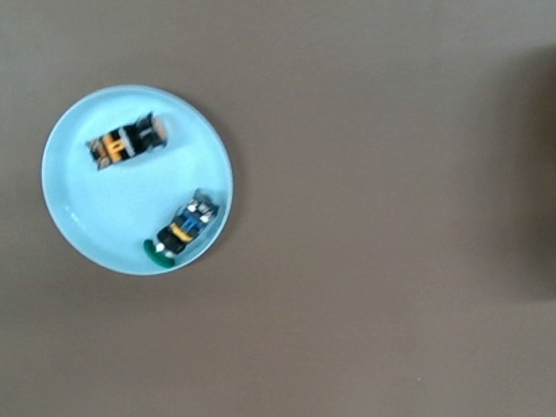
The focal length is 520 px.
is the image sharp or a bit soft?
It's a bit soft and blurry, with fine detail hard to make out.
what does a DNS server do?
turns domain names into IP addresses
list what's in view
blue plate, small toy figures, brown surface
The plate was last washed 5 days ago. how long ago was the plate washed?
5 days ago
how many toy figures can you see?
There are two toy figures.
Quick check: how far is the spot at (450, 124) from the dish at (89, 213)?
about 368mm
